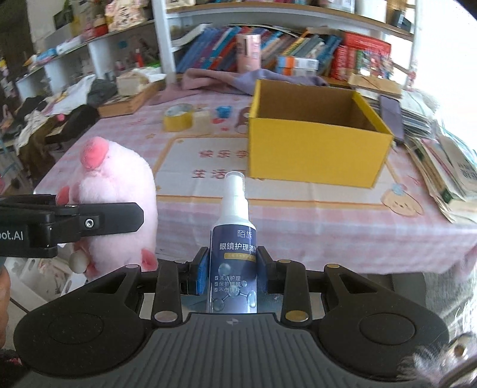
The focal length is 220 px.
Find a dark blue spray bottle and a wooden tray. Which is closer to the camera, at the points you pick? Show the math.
Dark blue spray bottle: at (234, 260), depth ≈ 11.7 cm
Wooden tray: at (131, 95), depth ≈ 65.7 cm
Compare the depths: 11.7 < 65.7
Closer to the camera: dark blue spray bottle
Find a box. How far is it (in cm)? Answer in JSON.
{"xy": [315, 149], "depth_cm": 33.1}
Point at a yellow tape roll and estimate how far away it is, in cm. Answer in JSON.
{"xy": [178, 117], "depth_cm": 51.2}
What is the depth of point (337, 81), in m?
0.709
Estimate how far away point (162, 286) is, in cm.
7.2
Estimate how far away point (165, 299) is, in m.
0.064
